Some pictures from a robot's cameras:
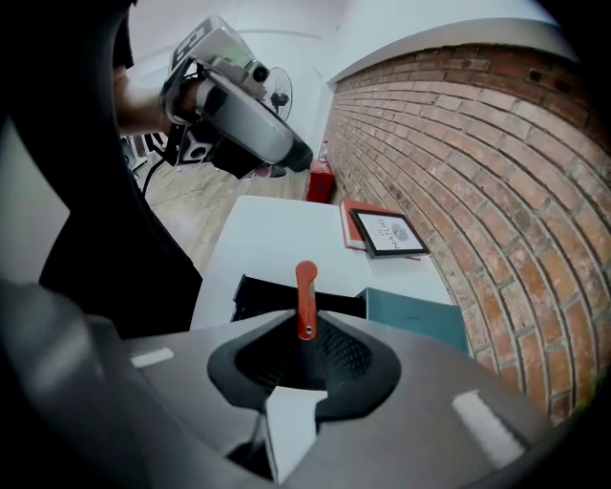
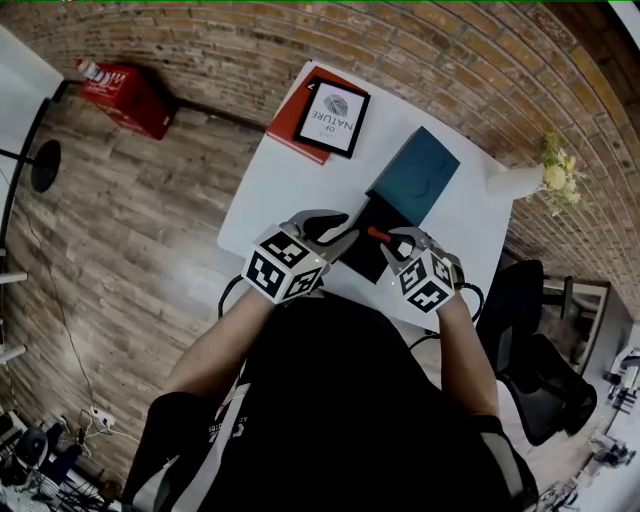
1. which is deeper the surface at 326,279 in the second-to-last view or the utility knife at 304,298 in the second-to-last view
The surface at 326,279 in the second-to-last view
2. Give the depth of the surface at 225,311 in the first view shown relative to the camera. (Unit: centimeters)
19.9 cm
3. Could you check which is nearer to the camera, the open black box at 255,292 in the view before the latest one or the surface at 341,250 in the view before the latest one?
The open black box at 255,292 in the view before the latest one
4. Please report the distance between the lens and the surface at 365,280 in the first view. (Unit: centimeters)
29.3 cm
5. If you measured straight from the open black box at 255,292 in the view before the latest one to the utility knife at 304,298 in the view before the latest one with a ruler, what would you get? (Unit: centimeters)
13.7 cm
